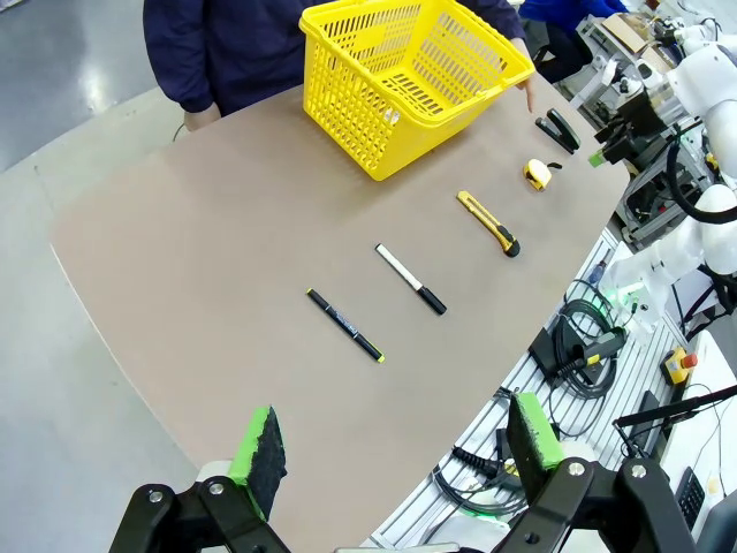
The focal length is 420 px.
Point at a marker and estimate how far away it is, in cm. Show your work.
Location: (426, 294)
Edge pixels: (377, 245), (444, 312)
Span in pixels = sqrt((444 - 377)**2 + (312 - 245)**2) = 95 px
Real span ~ 13.7 cm
Distance = focal length * real span / span in pixels = 420 * 13.7 / 95 = 60.6 cm
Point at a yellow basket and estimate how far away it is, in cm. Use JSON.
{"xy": [403, 72], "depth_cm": 78.2}
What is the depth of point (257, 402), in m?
0.471
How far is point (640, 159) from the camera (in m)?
2.310
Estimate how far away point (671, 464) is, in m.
0.707
